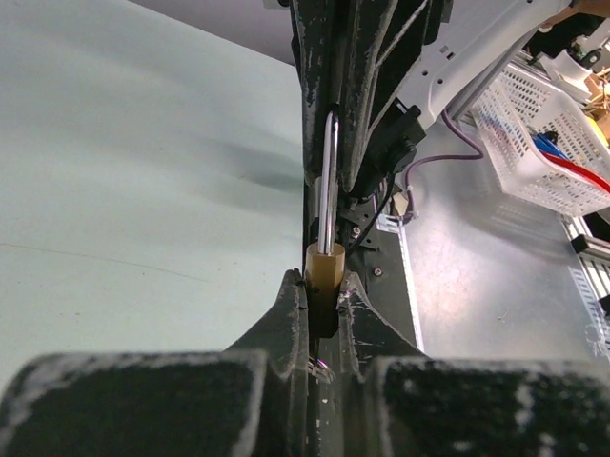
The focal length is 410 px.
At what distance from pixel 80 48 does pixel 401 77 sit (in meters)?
0.497

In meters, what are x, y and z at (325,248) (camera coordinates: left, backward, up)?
(-0.007, -0.130, -0.006)

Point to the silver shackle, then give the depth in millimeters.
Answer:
(330, 171), 128 millimeters

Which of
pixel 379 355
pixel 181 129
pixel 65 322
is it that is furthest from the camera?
pixel 181 129

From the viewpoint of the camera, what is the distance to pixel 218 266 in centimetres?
41.5

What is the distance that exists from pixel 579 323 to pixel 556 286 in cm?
6.3

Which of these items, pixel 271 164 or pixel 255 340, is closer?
pixel 255 340

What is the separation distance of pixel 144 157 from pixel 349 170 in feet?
1.254

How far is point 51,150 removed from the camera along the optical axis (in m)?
0.418

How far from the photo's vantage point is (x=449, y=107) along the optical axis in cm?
80.0

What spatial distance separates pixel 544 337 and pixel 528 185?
0.864 ft

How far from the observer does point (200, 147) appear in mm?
499

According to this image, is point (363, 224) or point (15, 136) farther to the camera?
point (363, 224)

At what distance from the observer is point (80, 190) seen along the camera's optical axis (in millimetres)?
405

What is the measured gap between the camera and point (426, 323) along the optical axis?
1.543 feet

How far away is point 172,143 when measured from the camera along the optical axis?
0.484 metres

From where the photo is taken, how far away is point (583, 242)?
68.7cm

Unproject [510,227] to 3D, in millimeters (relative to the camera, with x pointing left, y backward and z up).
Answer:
(-344, -662, 2)
